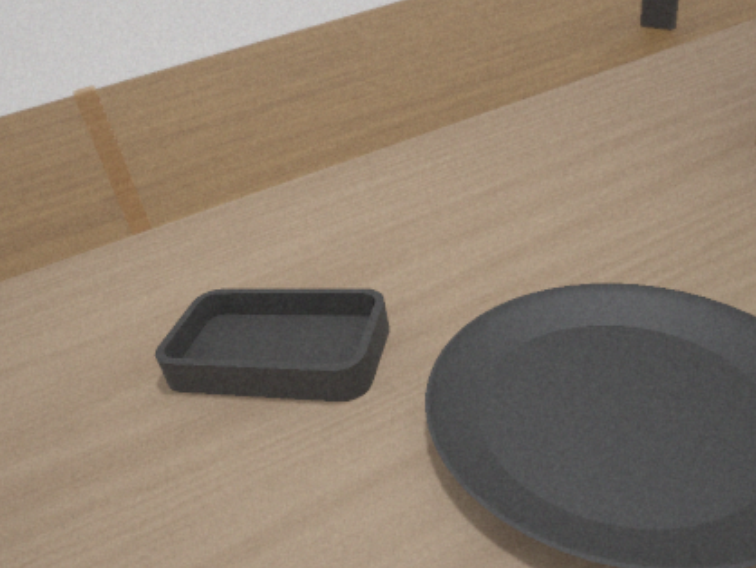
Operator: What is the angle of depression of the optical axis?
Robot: 33 degrees.
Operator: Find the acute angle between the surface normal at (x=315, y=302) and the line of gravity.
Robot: 88 degrees.
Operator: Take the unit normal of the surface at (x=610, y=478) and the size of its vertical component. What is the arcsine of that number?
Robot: 90 degrees.
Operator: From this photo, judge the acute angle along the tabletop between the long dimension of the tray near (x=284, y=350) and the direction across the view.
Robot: 13 degrees.
